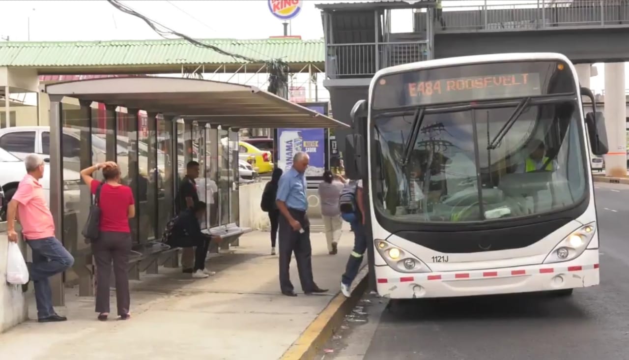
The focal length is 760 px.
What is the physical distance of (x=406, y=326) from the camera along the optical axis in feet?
27.9

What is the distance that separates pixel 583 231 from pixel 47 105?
980 inches

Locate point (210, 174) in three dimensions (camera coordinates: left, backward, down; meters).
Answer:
(2.06, -14.97, -0.10)

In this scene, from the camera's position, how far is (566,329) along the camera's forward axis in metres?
7.88

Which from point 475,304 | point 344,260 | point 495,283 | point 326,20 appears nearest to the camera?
point 495,283

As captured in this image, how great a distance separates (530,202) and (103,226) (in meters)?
4.59

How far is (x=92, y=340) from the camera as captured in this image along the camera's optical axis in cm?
700

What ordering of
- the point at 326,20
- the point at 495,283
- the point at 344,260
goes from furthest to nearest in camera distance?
the point at 326,20, the point at 344,260, the point at 495,283

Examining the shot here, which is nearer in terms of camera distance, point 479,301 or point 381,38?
point 479,301

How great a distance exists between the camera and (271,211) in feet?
46.0

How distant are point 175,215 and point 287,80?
16068 mm

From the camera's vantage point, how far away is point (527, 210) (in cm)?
823

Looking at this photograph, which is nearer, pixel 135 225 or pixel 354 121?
pixel 354 121

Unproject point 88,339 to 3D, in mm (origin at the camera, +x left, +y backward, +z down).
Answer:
(2108, -7062, 1484)

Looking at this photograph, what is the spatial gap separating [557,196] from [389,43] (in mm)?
14539

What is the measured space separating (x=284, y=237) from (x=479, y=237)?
2699 millimetres

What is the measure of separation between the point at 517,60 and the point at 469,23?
15615mm

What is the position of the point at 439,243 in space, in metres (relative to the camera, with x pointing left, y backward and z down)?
(-1.35, -8.18, 0.69)

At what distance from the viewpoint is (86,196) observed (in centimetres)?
972

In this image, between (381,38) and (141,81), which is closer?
(141,81)

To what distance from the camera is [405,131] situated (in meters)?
8.59

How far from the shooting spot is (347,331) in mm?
8492

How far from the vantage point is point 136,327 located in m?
7.67
